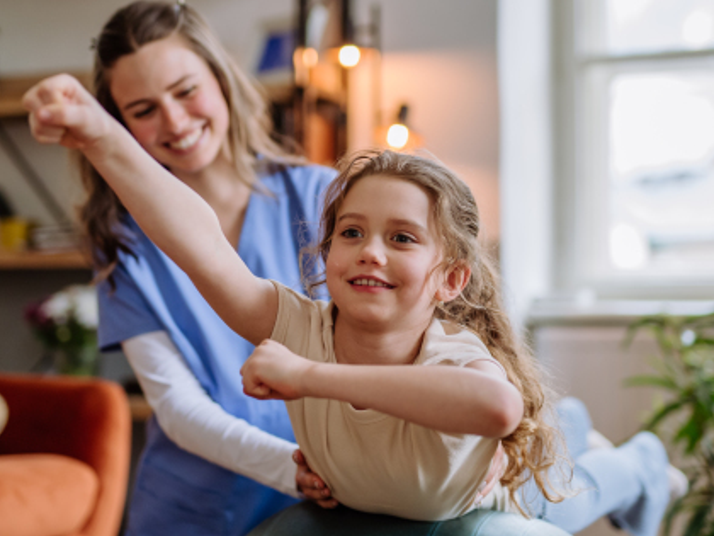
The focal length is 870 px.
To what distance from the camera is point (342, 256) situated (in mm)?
809

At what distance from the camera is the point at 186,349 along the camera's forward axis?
118 centimetres

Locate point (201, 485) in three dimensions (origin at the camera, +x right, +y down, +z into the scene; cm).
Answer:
(-21, 29, 118)

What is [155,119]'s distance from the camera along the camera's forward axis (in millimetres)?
1127

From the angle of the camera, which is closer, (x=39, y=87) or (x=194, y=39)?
(x=39, y=87)

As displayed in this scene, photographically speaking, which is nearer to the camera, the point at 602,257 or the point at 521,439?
the point at 521,439

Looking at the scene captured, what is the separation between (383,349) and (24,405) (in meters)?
1.38

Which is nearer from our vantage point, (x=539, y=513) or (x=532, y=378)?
(x=532, y=378)

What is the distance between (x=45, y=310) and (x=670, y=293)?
1.90m

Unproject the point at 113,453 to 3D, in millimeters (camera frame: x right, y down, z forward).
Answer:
(-539, 409, 1922)

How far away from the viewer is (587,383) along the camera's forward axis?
2477 millimetres

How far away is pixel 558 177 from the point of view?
285cm

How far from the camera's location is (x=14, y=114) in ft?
8.84

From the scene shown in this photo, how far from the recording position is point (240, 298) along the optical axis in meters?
0.85

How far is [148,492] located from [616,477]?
70 centimetres

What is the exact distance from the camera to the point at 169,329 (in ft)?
3.88

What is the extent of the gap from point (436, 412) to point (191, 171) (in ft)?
2.06

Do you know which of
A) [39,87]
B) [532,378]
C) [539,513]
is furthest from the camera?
[539,513]

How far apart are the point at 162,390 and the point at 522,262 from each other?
1567 mm

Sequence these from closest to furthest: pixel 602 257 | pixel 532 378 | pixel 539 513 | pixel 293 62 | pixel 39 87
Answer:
pixel 39 87
pixel 532 378
pixel 539 513
pixel 293 62
pixel 602 257

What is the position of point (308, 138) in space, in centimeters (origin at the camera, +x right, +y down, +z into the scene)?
(-13, -35, 234)

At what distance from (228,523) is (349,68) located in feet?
5.36

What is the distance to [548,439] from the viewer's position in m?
0.88
